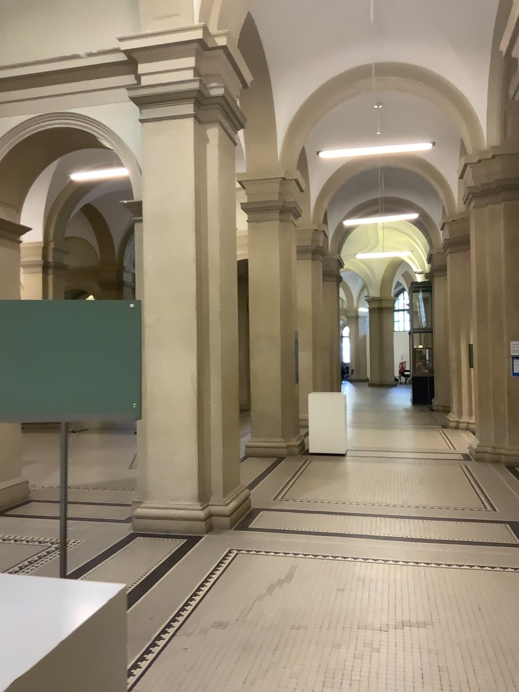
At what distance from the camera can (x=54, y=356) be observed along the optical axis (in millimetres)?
1922

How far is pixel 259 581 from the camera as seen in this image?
411cm

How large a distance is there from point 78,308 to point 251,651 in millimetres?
2252

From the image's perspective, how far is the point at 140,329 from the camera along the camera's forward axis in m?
2.00

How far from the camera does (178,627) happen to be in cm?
343

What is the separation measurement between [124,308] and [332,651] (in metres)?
2.33

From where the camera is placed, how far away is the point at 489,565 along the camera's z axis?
4.37 metres

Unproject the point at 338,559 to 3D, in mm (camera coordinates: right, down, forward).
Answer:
(620, 1726, 4516)

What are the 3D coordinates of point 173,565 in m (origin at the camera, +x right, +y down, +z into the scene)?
(-0.65, 1.72, 4.38)

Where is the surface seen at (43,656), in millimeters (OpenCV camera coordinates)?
(-457, 676, 1229)

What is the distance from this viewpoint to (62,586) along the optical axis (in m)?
1.52

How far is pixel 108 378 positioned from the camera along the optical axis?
1.93 metres

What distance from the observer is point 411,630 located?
3.38 meters

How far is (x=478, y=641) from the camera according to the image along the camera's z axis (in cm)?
326
